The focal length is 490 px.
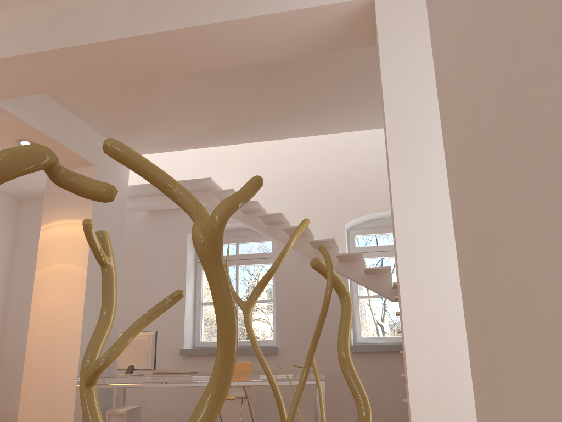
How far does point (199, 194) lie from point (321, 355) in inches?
104

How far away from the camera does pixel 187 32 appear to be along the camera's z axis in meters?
3.23

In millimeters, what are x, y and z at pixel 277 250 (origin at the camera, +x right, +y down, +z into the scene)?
(-50, 553, 6762)

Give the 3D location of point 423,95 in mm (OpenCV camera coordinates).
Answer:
(794, -642, 2705)

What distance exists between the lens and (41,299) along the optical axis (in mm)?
5179

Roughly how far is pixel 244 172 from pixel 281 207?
806 millimetres

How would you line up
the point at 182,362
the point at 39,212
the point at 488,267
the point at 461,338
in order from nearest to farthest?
1. the point at 488,267
2. the point at 461,338
3. the point at 182,362
4. the point at 39,212

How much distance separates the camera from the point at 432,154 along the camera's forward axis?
2.60m

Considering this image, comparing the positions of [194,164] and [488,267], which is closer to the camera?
[488,267]

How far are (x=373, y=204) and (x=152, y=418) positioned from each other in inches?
163

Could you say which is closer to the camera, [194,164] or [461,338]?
[461,338]

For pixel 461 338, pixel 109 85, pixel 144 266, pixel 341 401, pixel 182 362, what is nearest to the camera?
pixel 461 338

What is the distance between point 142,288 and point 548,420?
7232 millimetres

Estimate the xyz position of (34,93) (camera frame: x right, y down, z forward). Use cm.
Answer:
(-200, -95, 394)

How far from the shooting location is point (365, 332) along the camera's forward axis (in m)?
8.23

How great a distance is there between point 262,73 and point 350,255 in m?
2.22

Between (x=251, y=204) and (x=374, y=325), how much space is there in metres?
3.63

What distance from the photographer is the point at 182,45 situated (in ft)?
11.1

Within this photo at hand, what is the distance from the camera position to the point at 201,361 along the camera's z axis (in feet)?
21.6

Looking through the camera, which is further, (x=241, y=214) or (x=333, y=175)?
(x=333, y=175)

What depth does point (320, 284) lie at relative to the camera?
651cm

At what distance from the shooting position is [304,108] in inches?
201

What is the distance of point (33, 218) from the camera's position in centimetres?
777
